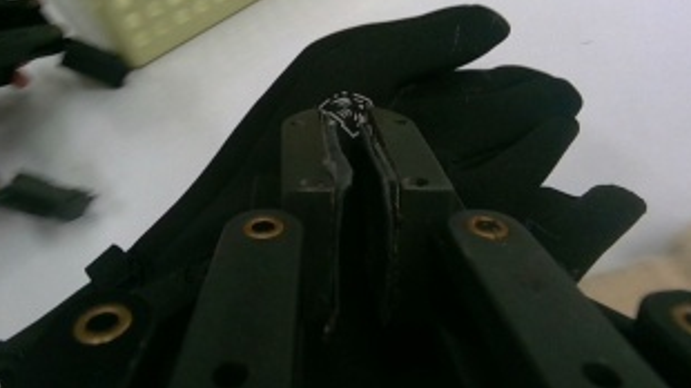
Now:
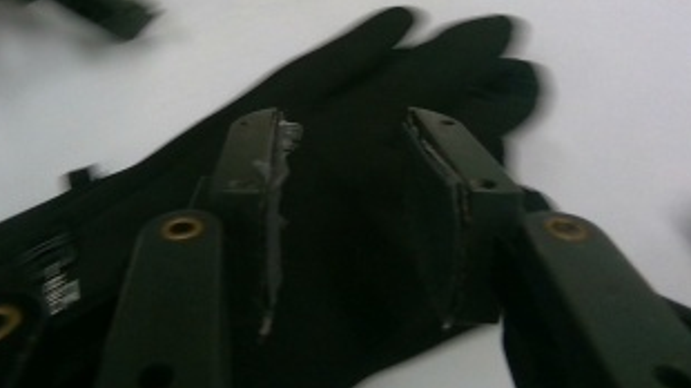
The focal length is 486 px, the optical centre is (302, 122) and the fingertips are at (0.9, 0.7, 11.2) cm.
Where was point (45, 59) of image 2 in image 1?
[10, 246]
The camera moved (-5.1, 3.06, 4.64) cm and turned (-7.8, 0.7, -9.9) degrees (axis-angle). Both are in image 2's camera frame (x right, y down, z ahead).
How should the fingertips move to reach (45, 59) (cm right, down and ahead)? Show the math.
In image 1: (10, 246)
Lens distortion: small
Corrected for the turn = (10, 246) rotated by (7.8, -0.7, 9.9) degrees = (-4, 127)
Shift in y = 127 − 59 = 68 px
Pixels from centre = 127 − 122 = 5 px
Depth = (focal length × move down − pixels from centre × move ahead) ÷ shift = (486 × 3.06 − 5 × 4.64) ÷ 68 = (1487.16 − 23.2) ÷ 68 = 1463.96 ÷ 68 = 21.5 cm
Right of the camera = (x − centre x) × depth ÷ focal length = (45 − 302) × 21.5 ÷ 486 = -11.4 cm
Down from the camera = (y − centre y) × depth ÷ focal length = (59 − 122) × 21.5 ÷ 486 = -2.8 cm
From the fingertips = (right, down, depth) − fingertips = (-11.4, -2.8, 21.5) − (0.9, 0.7, 11.2) = (-12.3, -3.5, 10.3) cm
Would closing now pinch that exact spot? no
